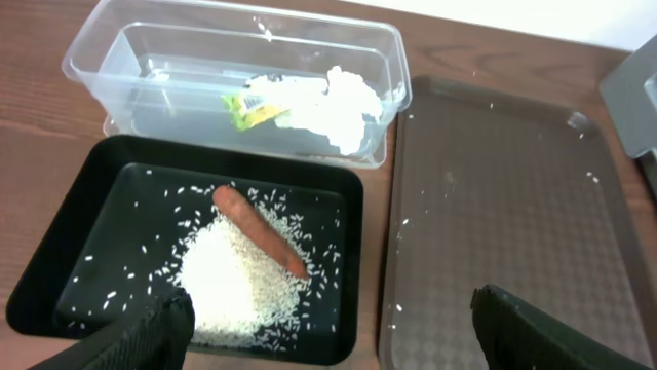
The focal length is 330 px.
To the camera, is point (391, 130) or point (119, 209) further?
point (391, 130)

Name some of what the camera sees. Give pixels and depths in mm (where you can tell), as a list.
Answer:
- clear tub (113, 61)
- yellow-green wrapper (244, 106): 324 mm
- black tray (123, 170): 354 mm
- large dark brown serving tray (493, 206): 400 mm
- orange carrot (258, 227): 321 mm

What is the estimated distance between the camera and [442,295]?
0.338 m

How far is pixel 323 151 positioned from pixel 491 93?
284 millimetres

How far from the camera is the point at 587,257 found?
1.252 feet

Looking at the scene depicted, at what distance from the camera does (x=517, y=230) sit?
38.7cm

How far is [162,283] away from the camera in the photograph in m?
0.305

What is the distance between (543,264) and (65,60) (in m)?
0.517

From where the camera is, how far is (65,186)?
343 millimetres

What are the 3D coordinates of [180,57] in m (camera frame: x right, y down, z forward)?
(-0.190, -0.162, 0.419)

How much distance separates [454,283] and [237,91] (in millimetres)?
286

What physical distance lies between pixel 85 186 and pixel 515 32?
686 mm

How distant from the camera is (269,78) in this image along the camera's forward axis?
426mm

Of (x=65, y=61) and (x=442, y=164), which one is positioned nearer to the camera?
(x=65, y=61)

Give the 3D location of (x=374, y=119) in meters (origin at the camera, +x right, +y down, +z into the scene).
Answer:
(0.044, -0.067, 0.340)

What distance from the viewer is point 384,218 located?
375mm

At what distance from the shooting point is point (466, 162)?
1.399 ft

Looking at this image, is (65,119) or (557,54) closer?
(65,119)
